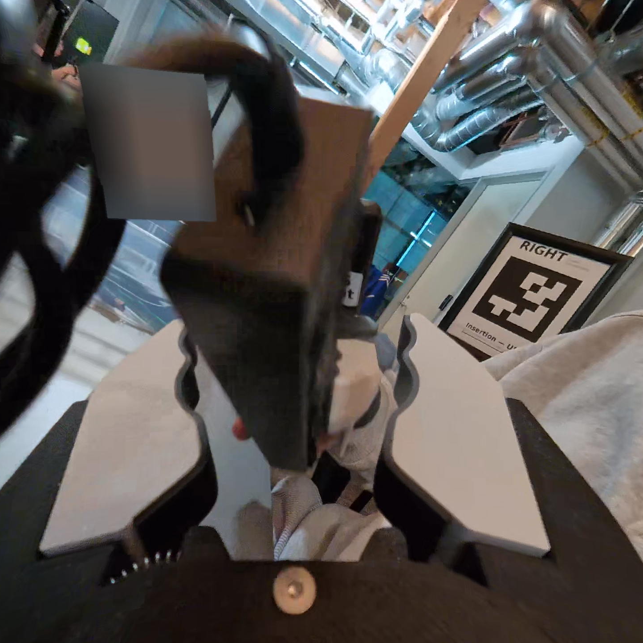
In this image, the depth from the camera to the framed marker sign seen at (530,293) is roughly 81 cm.
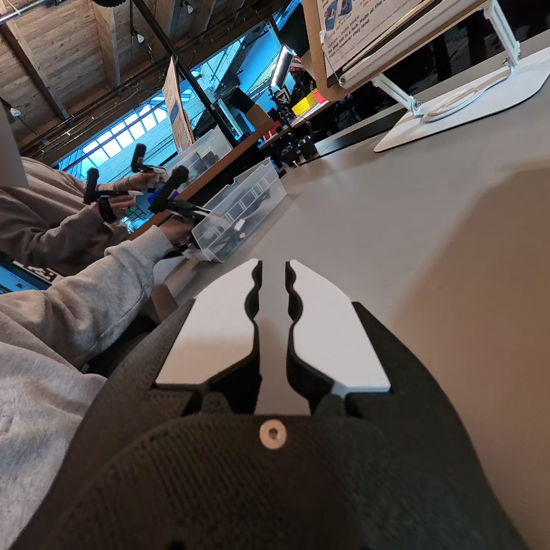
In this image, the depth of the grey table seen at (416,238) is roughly 23 cm.
